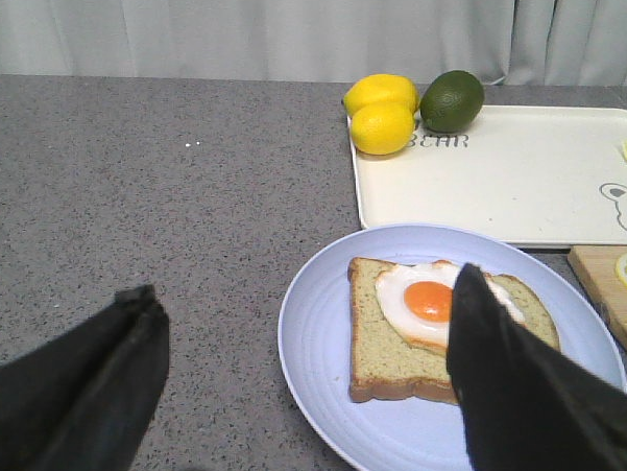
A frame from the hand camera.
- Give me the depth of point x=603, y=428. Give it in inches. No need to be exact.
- 3 inches.
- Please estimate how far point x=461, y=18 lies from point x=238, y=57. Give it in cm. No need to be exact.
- Close to 31 centimeters.
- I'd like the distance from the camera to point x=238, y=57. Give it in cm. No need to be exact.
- The camera is 70 centimeters from point x=238, y=57.
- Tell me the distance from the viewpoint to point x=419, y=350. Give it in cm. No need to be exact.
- 34 centimeters from the camera.
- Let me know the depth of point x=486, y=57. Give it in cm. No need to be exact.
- Estimated at 71 centimeters.
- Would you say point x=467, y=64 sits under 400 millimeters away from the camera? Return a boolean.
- False
